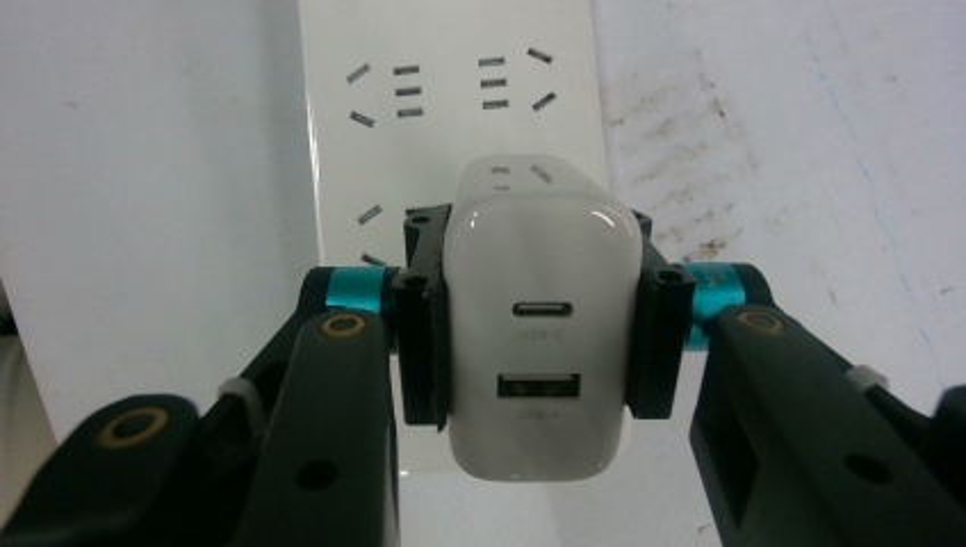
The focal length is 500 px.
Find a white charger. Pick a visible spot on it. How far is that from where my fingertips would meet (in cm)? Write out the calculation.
Where the fingertips would meet: at (521, 301), depth ≈ 11.2 cm
White charger: at (536, 331), depth ≈ 8.7 cm
Forward = object depth - fingertip depth = 8.7 - 11.2 = -2.5 cm
Right of the fingertips ≈ 0.1 cm
Down from the fingertips ≈ 0.4 cm
Distance = sqrt(forward^2 + right^2 + down^2) = sqrt((-2.5)^2 + 0.1^2 + 0.4^2) = 2.5 cm
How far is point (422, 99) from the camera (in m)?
0.146
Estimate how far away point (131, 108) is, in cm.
17.7
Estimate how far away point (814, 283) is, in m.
0.172
